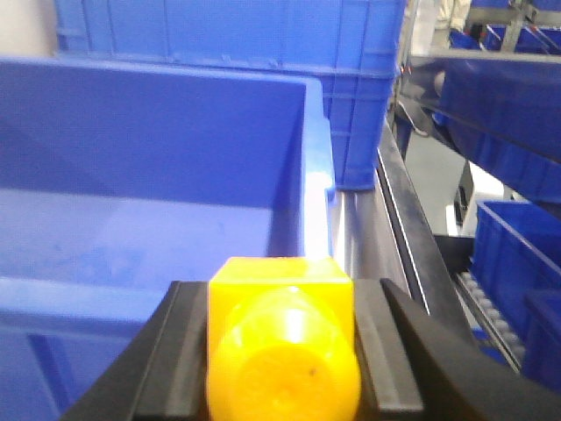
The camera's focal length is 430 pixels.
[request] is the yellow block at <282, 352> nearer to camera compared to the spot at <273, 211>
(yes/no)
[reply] Yes.
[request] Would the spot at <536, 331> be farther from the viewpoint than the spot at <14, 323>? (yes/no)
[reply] Yes.
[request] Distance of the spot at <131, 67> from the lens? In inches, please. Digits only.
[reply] 18.9
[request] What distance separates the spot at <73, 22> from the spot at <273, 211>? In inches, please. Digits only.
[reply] 12.8
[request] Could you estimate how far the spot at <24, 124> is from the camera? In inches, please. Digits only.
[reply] 20.3
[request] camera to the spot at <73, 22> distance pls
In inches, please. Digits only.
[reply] 20.1
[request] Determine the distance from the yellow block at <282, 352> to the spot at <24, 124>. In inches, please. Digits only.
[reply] 21.4
